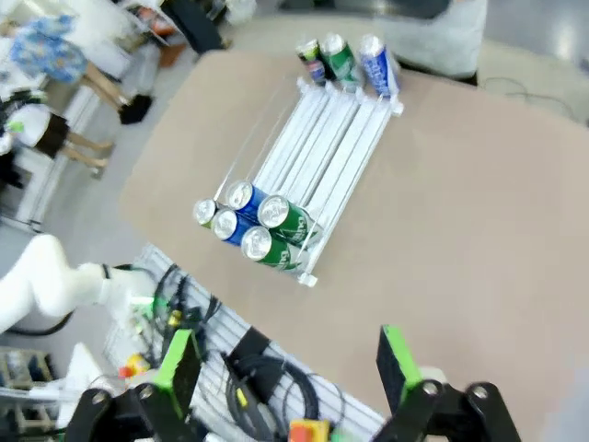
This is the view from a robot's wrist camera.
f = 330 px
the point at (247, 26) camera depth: 244.4cm.
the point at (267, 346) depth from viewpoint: 74.1cm.
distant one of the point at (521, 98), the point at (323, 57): The point at (521, 98).
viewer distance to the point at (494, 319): 42.6cm.
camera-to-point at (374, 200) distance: 57.0cm.
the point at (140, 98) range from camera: 268.6cm.
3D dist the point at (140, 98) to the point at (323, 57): 267.2cm.
